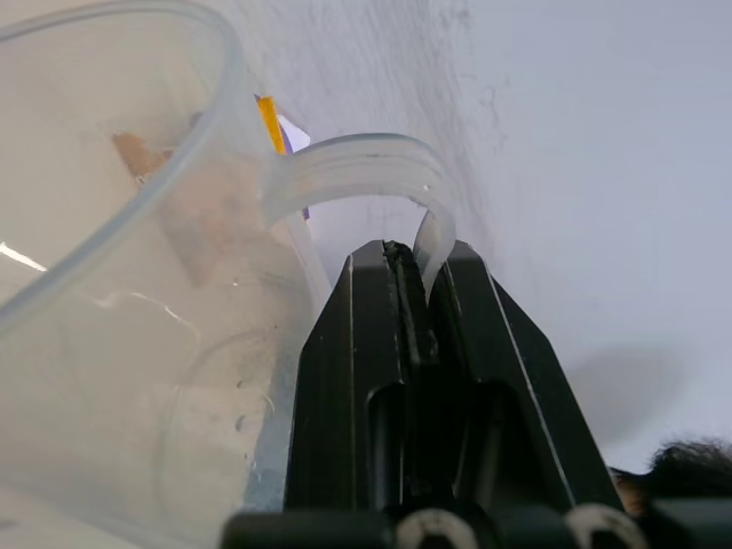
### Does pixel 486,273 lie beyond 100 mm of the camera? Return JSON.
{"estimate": false}

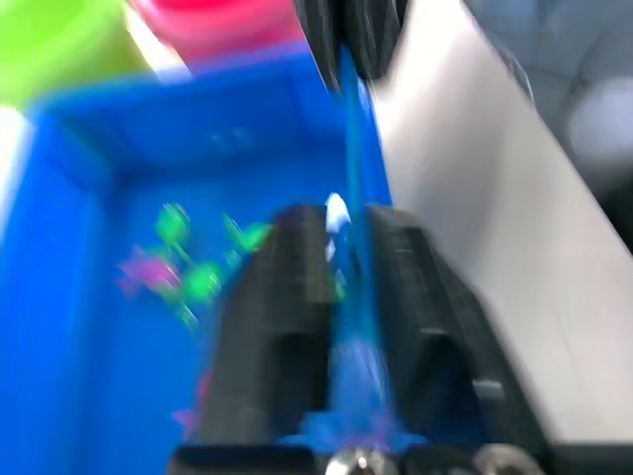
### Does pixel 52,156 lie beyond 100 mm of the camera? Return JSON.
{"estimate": true}

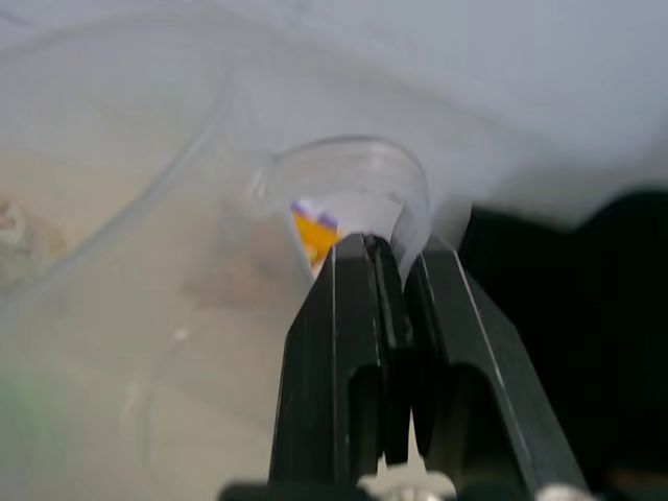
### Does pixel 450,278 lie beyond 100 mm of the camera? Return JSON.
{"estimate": false}

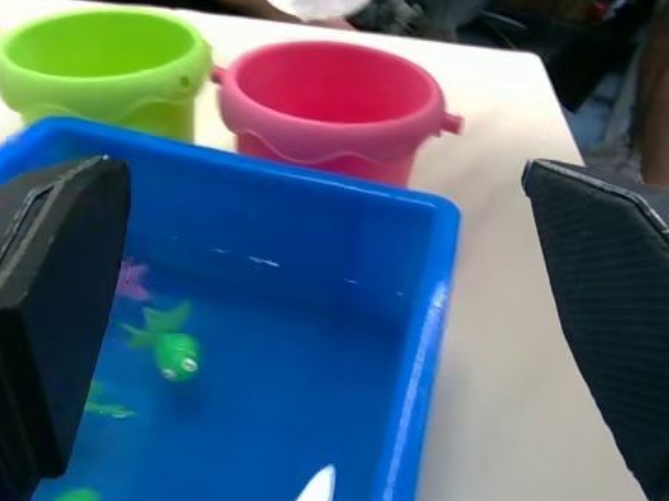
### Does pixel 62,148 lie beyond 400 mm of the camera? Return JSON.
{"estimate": false}

